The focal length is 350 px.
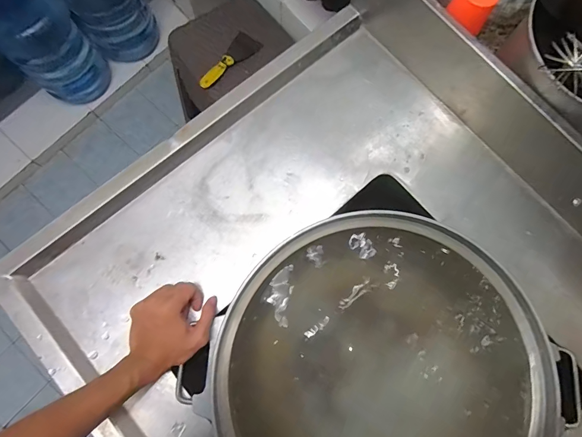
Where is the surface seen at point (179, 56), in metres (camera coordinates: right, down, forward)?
(-0.302, -0.439, 0.938)

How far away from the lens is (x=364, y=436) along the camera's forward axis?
0.567 metres

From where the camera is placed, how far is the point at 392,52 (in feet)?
2.032

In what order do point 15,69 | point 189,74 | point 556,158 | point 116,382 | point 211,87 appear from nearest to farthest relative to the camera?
point 116,382, point 556,158, point 211,87, point 189,74, point 15,69

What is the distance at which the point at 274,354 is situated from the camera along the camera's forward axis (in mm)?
554

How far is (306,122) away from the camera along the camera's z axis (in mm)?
585

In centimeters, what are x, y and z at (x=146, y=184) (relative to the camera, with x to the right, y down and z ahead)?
(-22.8, -5.4, 54.8)

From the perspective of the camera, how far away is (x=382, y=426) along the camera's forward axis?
0.568 meters

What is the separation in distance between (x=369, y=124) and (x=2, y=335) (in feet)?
4.894

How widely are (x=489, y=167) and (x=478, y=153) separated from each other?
0.030 m

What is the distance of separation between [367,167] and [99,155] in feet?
4.456

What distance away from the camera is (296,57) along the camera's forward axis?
602 millimetres

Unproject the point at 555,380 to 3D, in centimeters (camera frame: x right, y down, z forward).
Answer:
(36.8, 22.5, 48.0)

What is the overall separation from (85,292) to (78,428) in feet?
0.701

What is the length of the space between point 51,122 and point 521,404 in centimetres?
168.4

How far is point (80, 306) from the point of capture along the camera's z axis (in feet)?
1.663

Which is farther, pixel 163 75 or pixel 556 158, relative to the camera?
pixel 163 75

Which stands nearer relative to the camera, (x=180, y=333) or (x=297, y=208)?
(x=180, y=333)

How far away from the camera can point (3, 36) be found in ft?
4.062

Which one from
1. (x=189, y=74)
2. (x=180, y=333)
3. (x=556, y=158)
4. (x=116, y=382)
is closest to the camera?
(x=116, y=382)

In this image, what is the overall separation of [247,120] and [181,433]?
0.482 meters

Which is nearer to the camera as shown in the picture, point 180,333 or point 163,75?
point 180,333

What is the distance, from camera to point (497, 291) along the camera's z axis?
1.708ft
